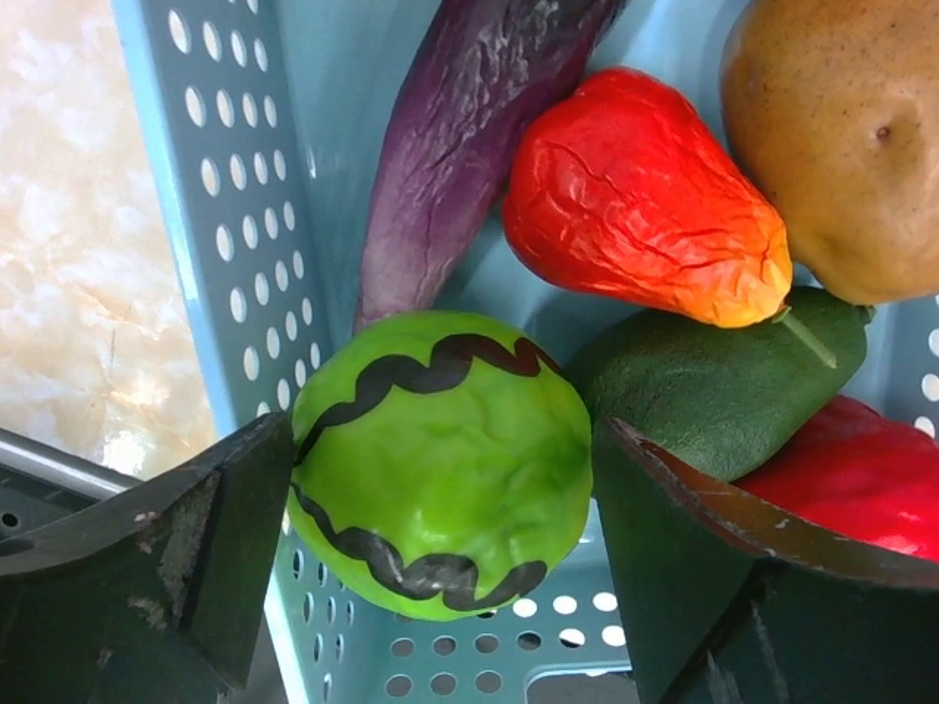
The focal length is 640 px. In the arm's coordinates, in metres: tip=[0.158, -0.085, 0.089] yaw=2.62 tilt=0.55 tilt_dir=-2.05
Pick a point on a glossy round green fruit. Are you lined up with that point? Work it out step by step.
Glossy round green fruit: at (442, 424)
Where the gripper would land: (437, 434)
Offset right in the image ≈ 0.001 m
Offset up in the image ≈ 0.011 m
Image right, in the arm's axes = (cos(yaw), sin(yaw)) = (cos(2.62), sin(2.62)) = (-0.867, 0.498)
Image up, in the arm's axes = (-sin(yaw), cos(yaw)) = (-0.498, -0.867)
Move = offset right · image right + offset up · image up = 0.001 · (-0.867, 0.498) + 0.011 · (-0.498, -0.867) = (-0.006, -0.009) m
Target = tip + move = (0.158, -0.085) + (-0.006, -0.009) = (0.152, -0.094) m
Length of the move = √((-0.006)² + (-0.009)²) = 0.011 m
Lined up (within 0.02 m)? 0.011 < 0.02, so yes
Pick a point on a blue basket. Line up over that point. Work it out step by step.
Blue basket: at (264, 77)
Where the gripper would land: (437, 434)
Offset right in the image ≈ -0.051 m
Offset up in the image ≈ 0.083 m
Image right, in the arm's axes = (cos(yaw), sin(yaw)) = (cos(2.62), sin(2.62)) = (-0.867, 0.498)
Image up, in the arm's axes = (-sin(yaw), cos(yaw)) = (-0.498, -0.867)
Move = offset right · image right + offset up · image up = -0.051 · (-0.867, 0.498) + 0.083 · (-0.498, -0.867) = (0.003, -0.097) m
Target = tip + move = (0.158, -0.085) + (0.003, -0.097) = (0.161, -0.182) m
Length of the move = √(0.003² + (-0.097)²) = 0.097 m
Lined up to begin with (within 0.02 m)? 0.097 ≥ 0.02, so no
